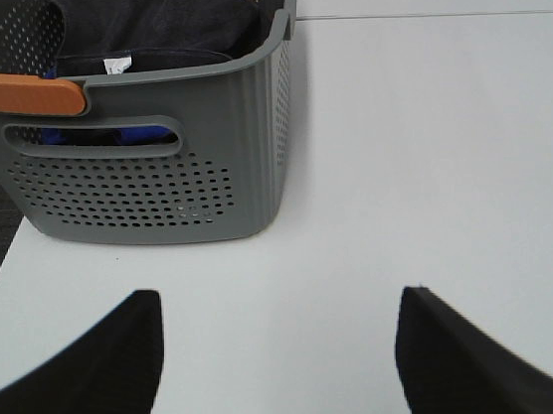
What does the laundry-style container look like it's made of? It seems to be made of moulded plastic.
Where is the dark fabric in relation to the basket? Inside the basket
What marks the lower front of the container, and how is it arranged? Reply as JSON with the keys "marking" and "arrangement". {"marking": "small holes", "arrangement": "rows"}
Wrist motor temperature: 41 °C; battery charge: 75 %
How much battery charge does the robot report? 75 %
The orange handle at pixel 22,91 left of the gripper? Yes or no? yes
